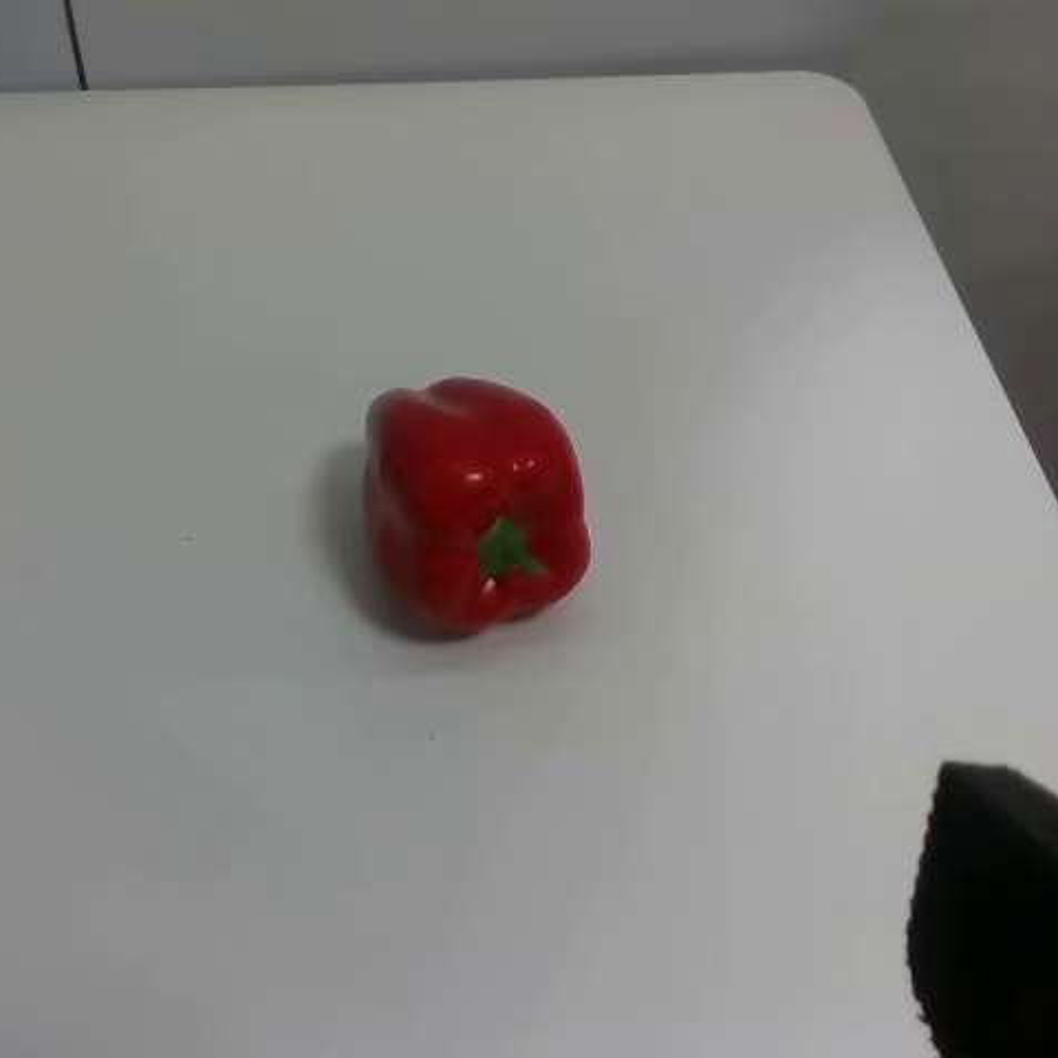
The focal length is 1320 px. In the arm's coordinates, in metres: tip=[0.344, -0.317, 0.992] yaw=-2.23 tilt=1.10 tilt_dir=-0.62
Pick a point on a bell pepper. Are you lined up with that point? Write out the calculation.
Bell pepper: at (472, 503)
Going straight down, the gripper lands: below the image
Offset right in the image ≈ 0.003 m
Offset up in the image ≈ 0.226 m
Image right, in the arm's axes = (cos(yaw), sin(yaw)) = (cos(-2.23), sin(-2.23)) = (-0.612, -0.790)
Image up, in the arm's axes = (-sin(yaw), cos(yaw)) = (0.790, -0.612)
Move = offset right × image right + offset up × image up = 0.003 × (-0.612, -0.790) + 0.226 × (0.790, -0.612) = (0.177, -0.141) m
Target = tip + move = (0.344, -0.317) + (0.177, -0.141) = (0.521, -0.458) m
Length of the move = √(0.177² + (-0.141)²) = 0.226 m
Lined up (within 0.02 m)? 0.226 ≥ 0.02, so no
